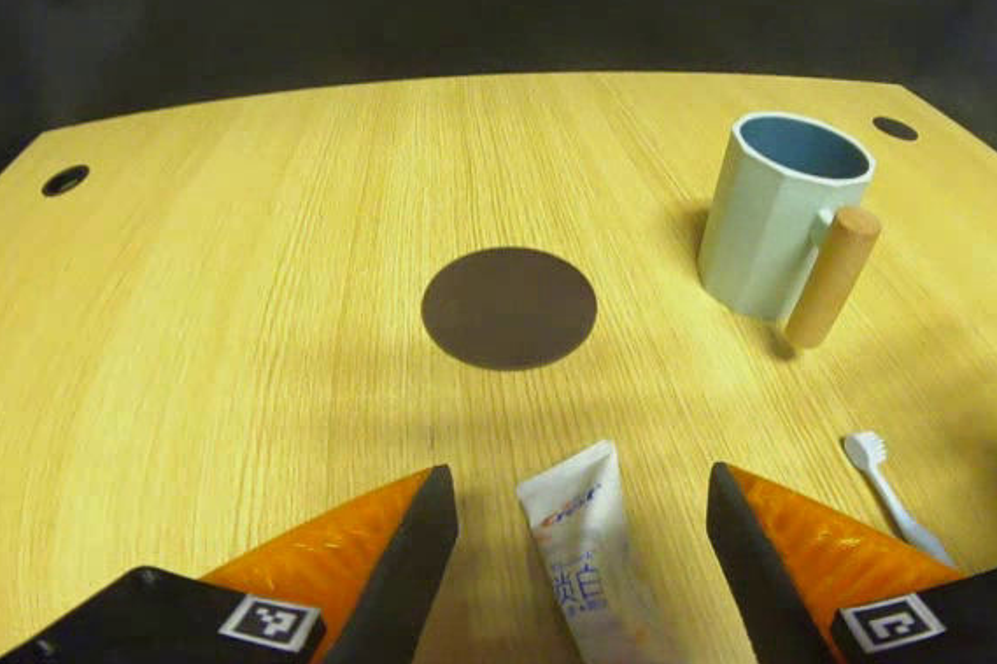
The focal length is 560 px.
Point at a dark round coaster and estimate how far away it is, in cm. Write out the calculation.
Location: (510, 305)
Edges: (421, 309), (598, 309)
Size in the image = 598 - 421 = 177 px
Physical size ≈ 9.9 cm
Distance from the camera = focal length * physical size / size in the image = 560 * 9.9 / 177 = 31.3 cm
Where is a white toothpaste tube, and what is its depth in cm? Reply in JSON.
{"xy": [615, 612], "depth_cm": 16.1}
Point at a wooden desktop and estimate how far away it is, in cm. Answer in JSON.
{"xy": [197, 298], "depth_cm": 28.1}
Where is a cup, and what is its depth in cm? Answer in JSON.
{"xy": [778, 209], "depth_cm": 27.0}
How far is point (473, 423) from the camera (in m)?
0.246
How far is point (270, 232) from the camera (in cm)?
33.6
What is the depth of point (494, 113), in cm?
49.6
